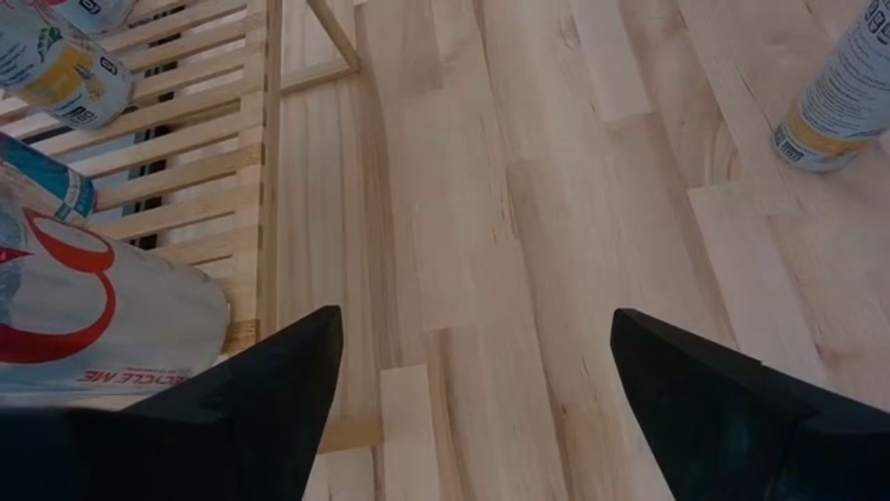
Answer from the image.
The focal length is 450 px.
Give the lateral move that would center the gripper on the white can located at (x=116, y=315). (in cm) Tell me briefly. 13.3cm left or so.
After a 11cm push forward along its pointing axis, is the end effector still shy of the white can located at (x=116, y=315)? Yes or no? no
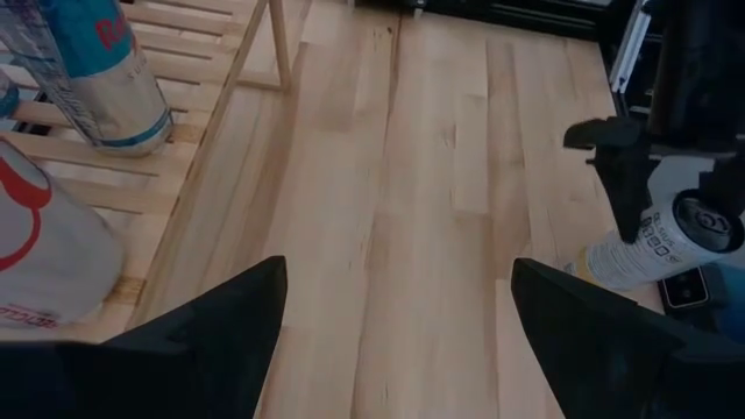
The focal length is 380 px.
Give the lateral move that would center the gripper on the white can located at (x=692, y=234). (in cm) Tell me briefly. 23.2cm right or so.
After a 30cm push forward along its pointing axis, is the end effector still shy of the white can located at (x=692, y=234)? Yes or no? no
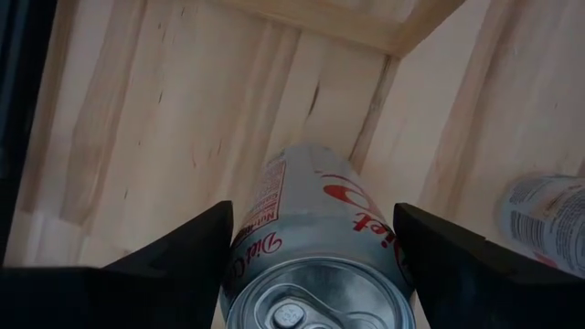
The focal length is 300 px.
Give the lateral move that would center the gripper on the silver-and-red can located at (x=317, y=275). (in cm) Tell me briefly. 0.4cm left or so.
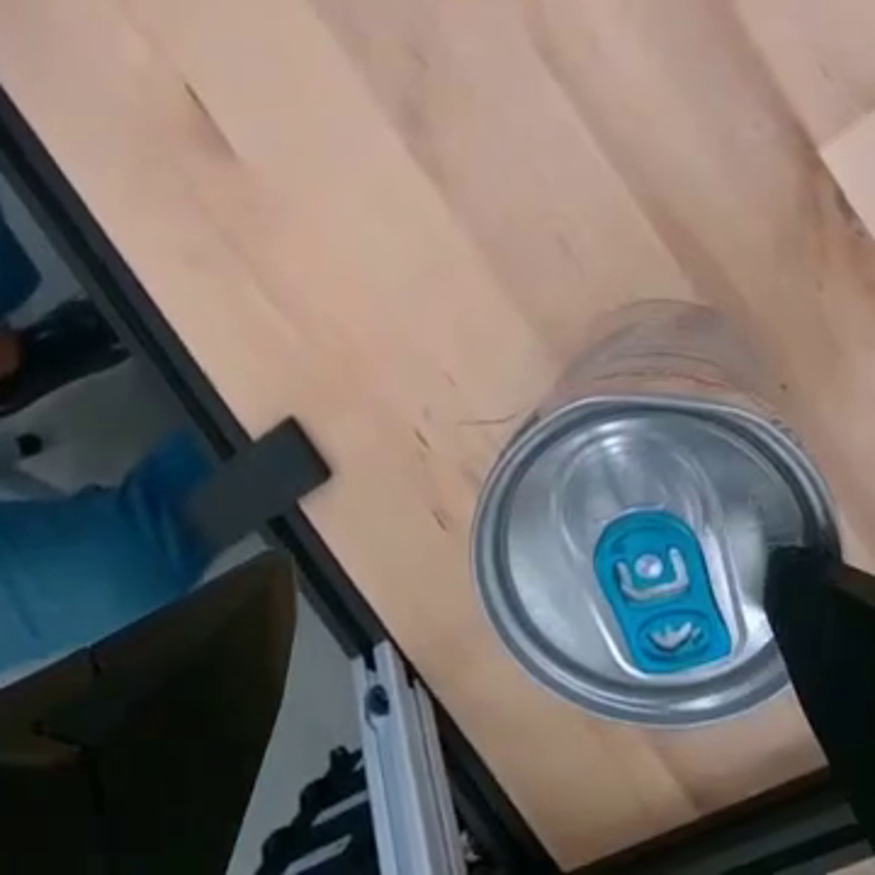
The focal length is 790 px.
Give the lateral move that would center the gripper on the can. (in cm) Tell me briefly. 1.5cm right or so.
